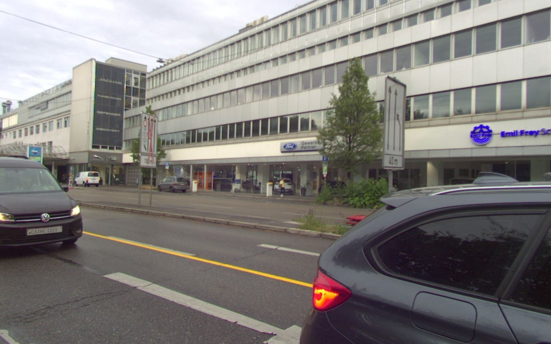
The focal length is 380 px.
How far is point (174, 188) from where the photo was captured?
40.7m

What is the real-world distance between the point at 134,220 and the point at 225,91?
3075 cm

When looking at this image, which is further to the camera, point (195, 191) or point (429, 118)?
point (195, 191)

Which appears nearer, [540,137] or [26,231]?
[26,231]

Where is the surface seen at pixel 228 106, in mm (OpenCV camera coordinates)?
(-5112, -6798, 40601)

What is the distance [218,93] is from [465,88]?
2526cm

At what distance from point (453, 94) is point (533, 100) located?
6.20m

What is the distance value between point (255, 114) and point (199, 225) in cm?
2745

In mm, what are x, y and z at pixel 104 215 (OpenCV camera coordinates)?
(-6138, 1508, 13247)

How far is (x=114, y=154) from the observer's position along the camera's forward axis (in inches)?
2316

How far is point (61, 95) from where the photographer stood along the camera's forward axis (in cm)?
6480

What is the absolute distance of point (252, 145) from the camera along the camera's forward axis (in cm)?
3729

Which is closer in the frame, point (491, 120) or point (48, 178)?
point (48, 178)

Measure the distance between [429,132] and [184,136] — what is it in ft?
108

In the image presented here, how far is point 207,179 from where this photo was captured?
4393cm

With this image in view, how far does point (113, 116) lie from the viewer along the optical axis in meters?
58.8

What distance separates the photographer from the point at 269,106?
3582 centimetres

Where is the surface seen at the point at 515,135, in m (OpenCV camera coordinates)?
(12.96, -1.95, 22.03)

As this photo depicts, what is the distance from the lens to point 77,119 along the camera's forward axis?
59.2m

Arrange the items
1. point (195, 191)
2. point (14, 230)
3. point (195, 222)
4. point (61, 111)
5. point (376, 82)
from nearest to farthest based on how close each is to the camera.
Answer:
point (14, 230), point (195, 222), point (376, 82), point (195, 191), point (61, 111)

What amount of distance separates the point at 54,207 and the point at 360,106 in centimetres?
2095

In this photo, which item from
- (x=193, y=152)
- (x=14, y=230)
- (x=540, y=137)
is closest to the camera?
(x=14, y=230)

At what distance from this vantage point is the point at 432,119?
2538 cm
